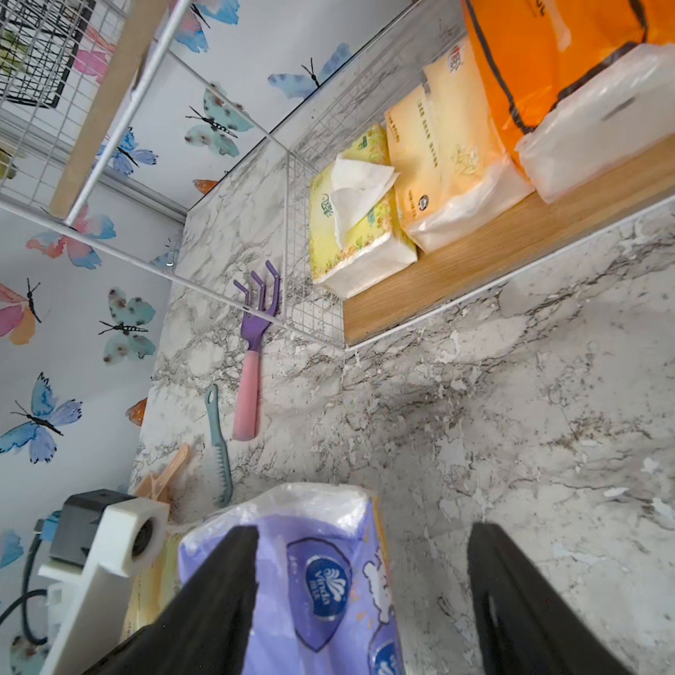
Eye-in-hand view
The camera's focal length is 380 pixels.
If this photo were mirrored left-to-right, would the pale yellow tissue pack at (449,158) then appear to the left of the purple tissue pack at (322,615)? yes
Reading the picture as a north-up map, is the purple tissue pack at (322,615) further south than the bright orange pack at (543,45)? yes
Scanning the image column by column from right to left, which do you reach first, the pale yellow tissue pack at (449,158) or the purple tissue pack at (322,615)? the pale yellow tissue pack
Which way, right or left, should you tell someone standing behind the camera and facing the same way to turn so the bright orange pack at (543,45) is straight ahead? right
Trimming one side off the image so that the bright orange pack at (543,45) stays in, which side goes, the left or right? left
